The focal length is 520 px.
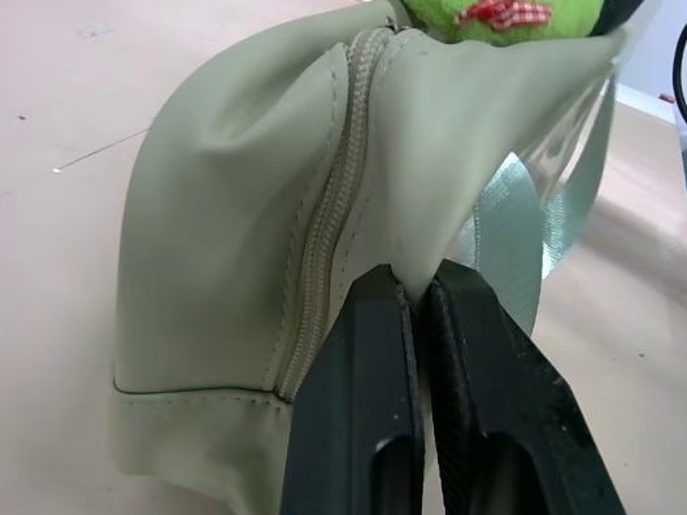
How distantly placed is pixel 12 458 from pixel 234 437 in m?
0.10

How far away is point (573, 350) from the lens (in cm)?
27.2

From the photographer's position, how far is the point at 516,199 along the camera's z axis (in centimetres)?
11.6

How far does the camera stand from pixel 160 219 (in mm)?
106

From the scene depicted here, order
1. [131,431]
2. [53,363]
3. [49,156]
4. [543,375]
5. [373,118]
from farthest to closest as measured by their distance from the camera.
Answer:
[49,156], [53,363], [131,431], [373,118], [543,375]

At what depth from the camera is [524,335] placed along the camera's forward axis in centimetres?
6.9

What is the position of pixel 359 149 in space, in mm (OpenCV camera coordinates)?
(3, -22, 104)

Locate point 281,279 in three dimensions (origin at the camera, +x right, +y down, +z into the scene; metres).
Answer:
(-0.014, 0.005, 0.116)

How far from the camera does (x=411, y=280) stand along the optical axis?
8.7 cm

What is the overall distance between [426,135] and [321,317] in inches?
1.82

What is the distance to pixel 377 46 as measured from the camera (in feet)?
0.36

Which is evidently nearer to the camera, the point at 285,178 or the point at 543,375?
the point at 543,375

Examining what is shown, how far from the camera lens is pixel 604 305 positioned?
1.012ft

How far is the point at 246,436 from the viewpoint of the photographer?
126mm

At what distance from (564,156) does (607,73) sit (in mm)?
26

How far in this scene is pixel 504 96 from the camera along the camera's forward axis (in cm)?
10.4

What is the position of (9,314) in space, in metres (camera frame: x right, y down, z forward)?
(-0.139, 0.024, 0.218)

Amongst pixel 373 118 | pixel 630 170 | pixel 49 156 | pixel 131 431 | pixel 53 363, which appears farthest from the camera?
pixel 630 170

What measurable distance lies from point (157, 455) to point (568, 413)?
0.10m

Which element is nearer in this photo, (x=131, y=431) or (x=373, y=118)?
(x=373, y=118)

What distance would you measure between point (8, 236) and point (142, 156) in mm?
184

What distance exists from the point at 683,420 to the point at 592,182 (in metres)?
0.15

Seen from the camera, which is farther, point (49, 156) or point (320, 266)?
point (49, 156)
